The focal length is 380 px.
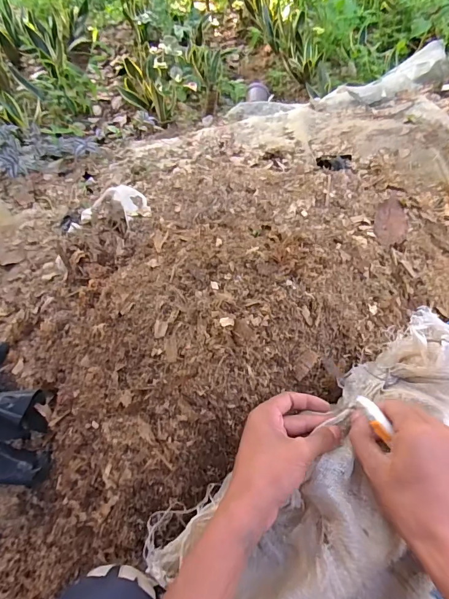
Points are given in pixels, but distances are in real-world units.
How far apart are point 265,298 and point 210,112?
1.38 meters

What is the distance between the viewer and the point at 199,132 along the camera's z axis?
1.55 m

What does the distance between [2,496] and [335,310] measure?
645mm

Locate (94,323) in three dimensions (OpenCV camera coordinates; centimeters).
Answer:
(-24.8, 4.5, 72.9)

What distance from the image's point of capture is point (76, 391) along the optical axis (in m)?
0.64

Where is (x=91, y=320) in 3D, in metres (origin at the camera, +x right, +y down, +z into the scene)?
(-0.257, 0.040, 0.737)

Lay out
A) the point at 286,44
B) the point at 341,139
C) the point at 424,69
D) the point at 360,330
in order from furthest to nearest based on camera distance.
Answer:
the point at 286,44
the point at 424,69
the point at 341,139
the point at 360,330

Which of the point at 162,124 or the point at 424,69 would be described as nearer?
the point at 424,69

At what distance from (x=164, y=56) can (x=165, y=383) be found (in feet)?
7.88

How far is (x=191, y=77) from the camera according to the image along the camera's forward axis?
2182 mm

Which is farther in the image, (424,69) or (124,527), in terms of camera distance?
(424,69)

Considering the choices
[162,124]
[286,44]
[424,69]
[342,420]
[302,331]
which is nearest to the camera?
[342,420]

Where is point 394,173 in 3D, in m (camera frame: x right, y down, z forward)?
(0.498, -0.370, 1.126)

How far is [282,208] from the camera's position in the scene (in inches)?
35.80

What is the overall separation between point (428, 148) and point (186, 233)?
35.56 inches

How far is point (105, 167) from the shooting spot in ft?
4.75

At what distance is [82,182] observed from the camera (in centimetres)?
138.0

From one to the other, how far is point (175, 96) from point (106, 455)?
2043 millimetres

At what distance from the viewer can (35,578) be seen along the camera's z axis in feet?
1.91

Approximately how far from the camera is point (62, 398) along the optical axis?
660 mm

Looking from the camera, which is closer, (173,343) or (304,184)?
(173,343)

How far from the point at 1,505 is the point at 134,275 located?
456mm

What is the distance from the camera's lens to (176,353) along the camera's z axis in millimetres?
514
